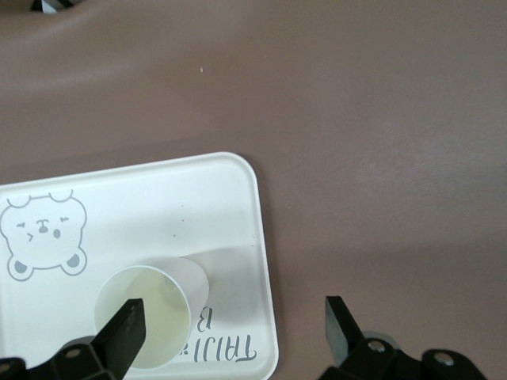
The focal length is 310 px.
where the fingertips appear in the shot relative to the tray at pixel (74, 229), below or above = Below
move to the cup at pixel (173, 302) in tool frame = Left by 7.0 cm, down by 6.7 cm and forward by 13.4 cm
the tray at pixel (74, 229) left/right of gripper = Left
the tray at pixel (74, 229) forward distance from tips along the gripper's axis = 15.9 cm
